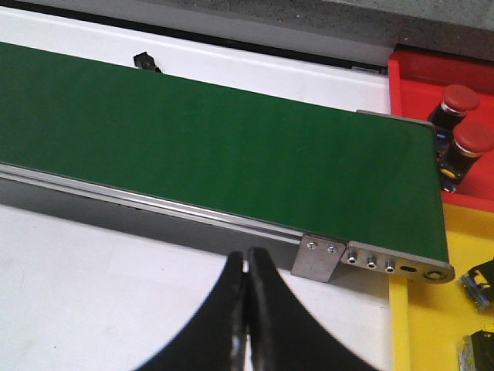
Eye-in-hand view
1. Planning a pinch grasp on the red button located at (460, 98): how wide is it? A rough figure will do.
I'd say 3 centimetres.
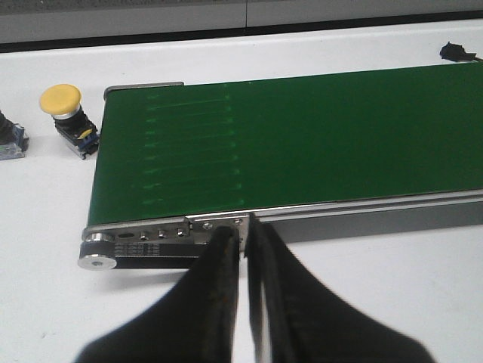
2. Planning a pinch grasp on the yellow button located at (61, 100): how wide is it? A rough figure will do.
I'd say 4 centimetres.
